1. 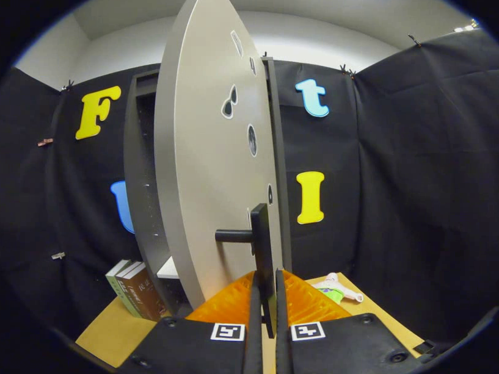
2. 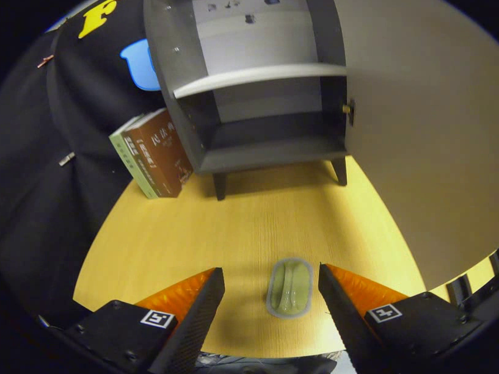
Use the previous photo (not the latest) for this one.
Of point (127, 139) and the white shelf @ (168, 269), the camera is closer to point (127, 139).
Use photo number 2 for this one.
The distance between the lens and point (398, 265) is 26.9 cm.
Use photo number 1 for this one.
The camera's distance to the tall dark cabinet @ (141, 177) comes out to 46.3 cm.
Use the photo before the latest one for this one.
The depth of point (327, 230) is 101.8 cm.
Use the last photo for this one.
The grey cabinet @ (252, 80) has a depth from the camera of 31.5 cm.
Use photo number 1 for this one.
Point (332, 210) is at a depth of 100.8 cm.
